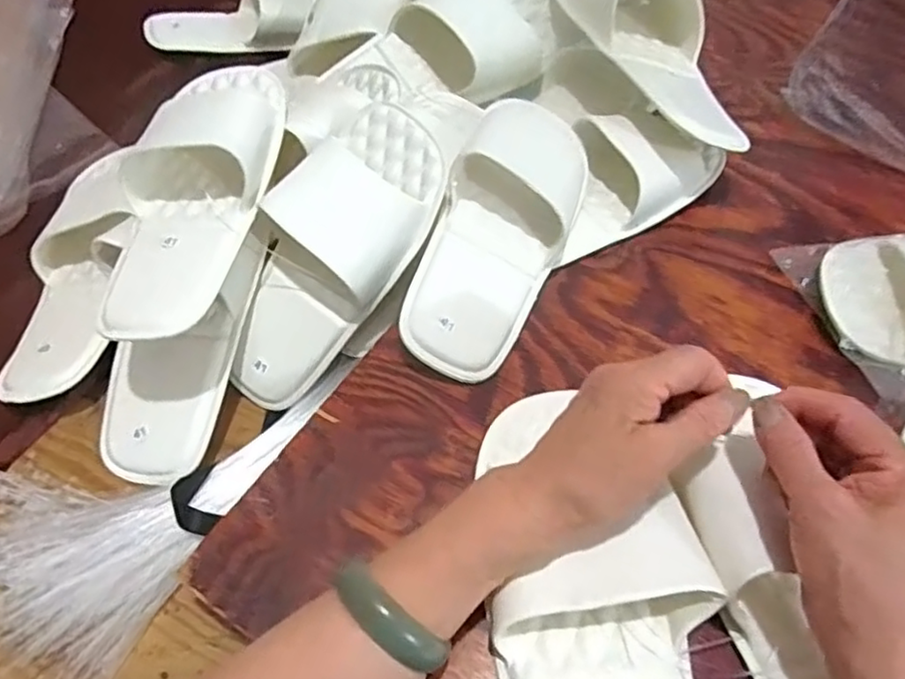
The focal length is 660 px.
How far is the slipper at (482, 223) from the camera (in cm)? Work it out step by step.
Opposite edges: (547, 111), (440, 374)
Physical size across the view ≈ 20.2 cm
Size in pixels = √((547 − 440)² + (374 − 111)²) = 284 px
Depth = focal length × physical size / size in pixels = 660 × 20.2 / 284 = 46.9 cm
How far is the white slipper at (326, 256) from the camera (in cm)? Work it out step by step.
Opposite edges: (433, 120), (232, 373)
Physical size across the view ≈ 22.7 cm
Size in pixels = √((433 − 232)² + (373 − 120)²) = 323 px
Depth = focal length × physical size / size in pixels = 660 × 22.7 / 323 = 46.4 cm
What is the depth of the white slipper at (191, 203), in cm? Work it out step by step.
Opposite edges: (234, 66), (133, 340)
Physical size across the view ≈ 19.8 cm
Size in pixels = √((234 − 133)² + (340 − 66)²) = 292 px
Depth = focal length × physical size / size in pixels = 660 × 19.8 / 292 = 44.8 cm
